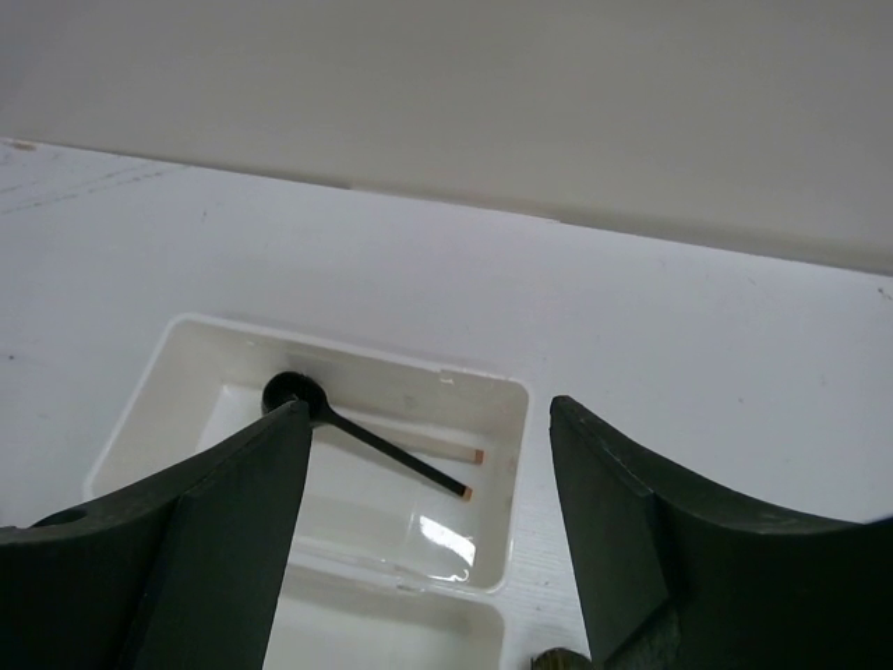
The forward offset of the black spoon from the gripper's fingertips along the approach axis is 16.1 centimeters.
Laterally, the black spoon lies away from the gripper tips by 11.8 centimeters to the left.
